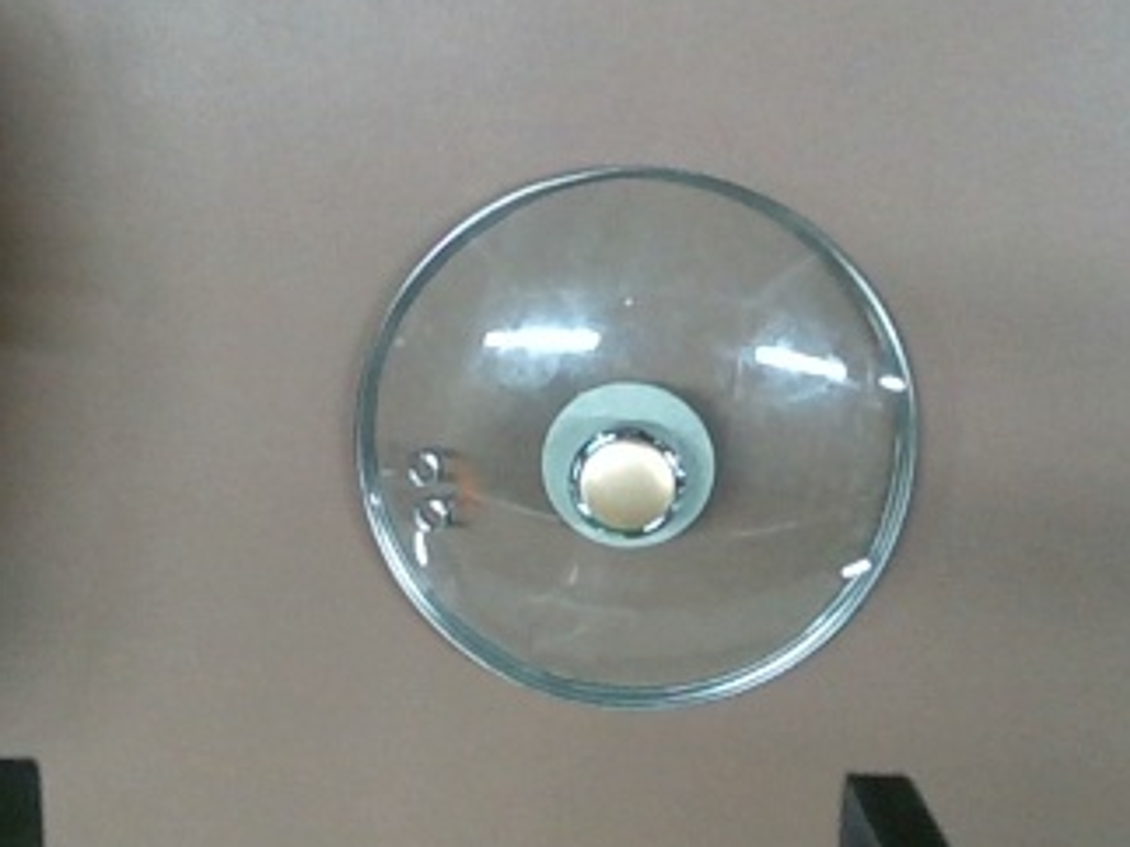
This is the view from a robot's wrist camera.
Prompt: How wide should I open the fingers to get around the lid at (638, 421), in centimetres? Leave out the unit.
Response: 24.1

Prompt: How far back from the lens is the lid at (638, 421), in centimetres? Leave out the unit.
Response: 55.2

